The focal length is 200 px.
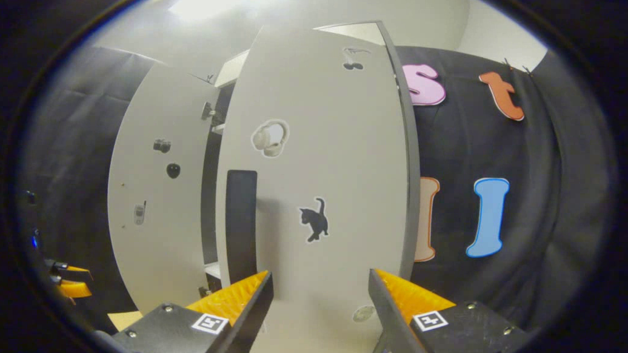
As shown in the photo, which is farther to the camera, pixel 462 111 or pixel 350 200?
pixel 462 111

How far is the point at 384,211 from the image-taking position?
0.256 meters

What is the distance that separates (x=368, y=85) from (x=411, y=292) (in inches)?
12.32

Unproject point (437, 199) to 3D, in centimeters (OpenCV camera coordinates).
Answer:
(39.4, 7.6, 52.4)

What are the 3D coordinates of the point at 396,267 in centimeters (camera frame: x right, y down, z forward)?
(12.7, 15.6, 24.7)

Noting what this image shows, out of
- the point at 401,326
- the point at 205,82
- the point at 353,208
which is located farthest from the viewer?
the point at 205,82

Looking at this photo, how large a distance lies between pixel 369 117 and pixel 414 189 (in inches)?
5.47

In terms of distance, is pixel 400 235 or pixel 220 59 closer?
pixel 400 235

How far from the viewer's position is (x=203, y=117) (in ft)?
1.507

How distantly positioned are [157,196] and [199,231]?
0.165m

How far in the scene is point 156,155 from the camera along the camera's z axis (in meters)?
0.334

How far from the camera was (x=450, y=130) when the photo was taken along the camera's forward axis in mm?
515

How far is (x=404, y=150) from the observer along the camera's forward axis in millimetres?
268

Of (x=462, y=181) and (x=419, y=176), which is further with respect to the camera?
(x=462, y=181)

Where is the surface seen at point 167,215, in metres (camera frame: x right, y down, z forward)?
(-0.348, 0.094, 0.355)

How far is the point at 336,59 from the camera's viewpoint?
0.905 ft

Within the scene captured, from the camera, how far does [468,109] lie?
487mm

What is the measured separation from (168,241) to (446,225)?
799mm

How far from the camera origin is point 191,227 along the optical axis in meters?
0.417

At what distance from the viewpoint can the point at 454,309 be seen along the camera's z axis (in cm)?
5.9

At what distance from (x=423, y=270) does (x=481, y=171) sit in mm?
432

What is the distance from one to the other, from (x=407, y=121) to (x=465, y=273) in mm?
646

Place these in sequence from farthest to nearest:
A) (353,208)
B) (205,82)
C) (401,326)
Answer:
1. (205,82)
2. (353,208)
3. (401,326)
